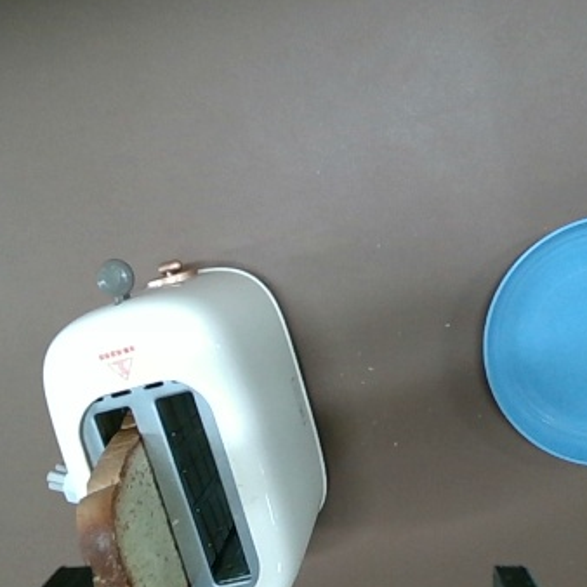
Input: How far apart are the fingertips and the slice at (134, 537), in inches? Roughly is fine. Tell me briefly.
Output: Looks like 10 inches.
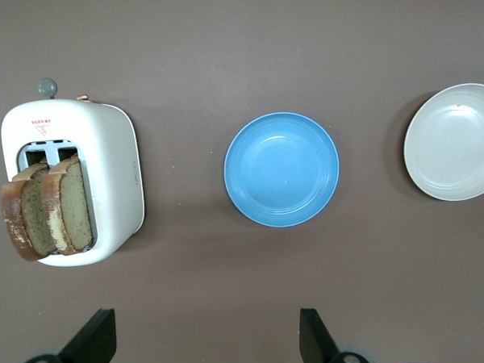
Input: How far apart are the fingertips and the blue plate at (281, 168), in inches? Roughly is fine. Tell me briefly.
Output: Looks like 17 inches.
